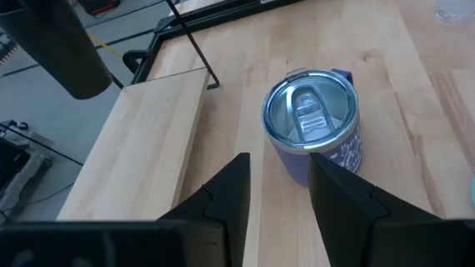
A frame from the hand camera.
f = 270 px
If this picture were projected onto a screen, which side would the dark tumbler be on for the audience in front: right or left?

Left.

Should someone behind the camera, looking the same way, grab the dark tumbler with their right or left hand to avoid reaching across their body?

Left.

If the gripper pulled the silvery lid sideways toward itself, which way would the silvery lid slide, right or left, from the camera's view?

Left.

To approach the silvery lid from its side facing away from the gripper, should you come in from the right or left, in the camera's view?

Right.

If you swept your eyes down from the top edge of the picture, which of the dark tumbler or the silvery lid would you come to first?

The dark tumbler.

